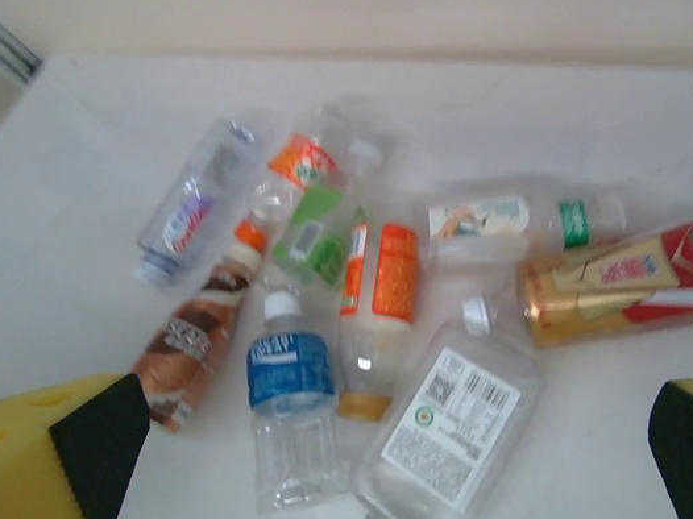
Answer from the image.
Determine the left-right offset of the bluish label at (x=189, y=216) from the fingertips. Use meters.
Estimate: 0.192 meters left.
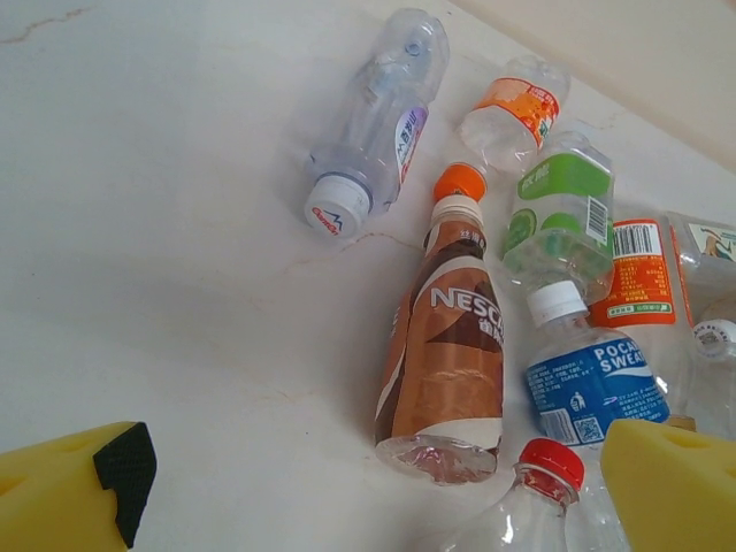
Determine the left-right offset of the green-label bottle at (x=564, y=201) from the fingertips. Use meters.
Estimate: 0.122 meters right.
